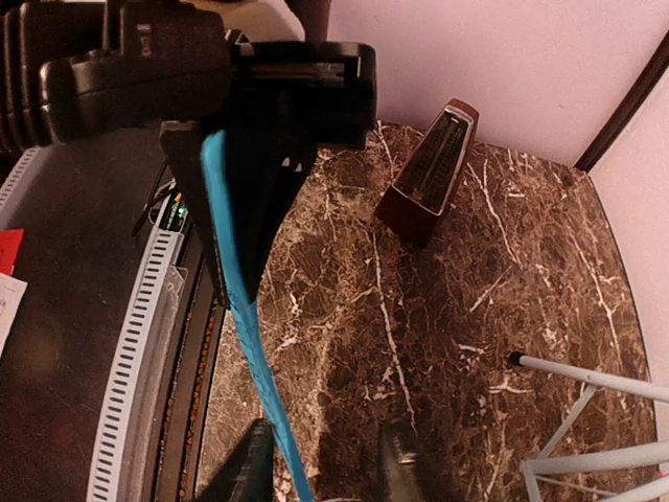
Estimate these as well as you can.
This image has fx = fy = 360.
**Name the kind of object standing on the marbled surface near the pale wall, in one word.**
Metronome

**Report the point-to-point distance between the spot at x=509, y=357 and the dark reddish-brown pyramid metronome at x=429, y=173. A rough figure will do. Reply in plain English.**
Around 27 centimeters.

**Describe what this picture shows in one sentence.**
A wide-angle view from a robot's wrist or hand-held gripper shows black gripper parts and a bright blue strip above a dark brown marbled surface, with a reddish-brown object standing near a pale wall and a light-coloured tubular frame at the right.

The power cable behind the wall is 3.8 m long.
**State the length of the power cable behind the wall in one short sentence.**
The power cable is 3.8 m long.

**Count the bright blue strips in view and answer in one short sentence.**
There is one bright blue strip.

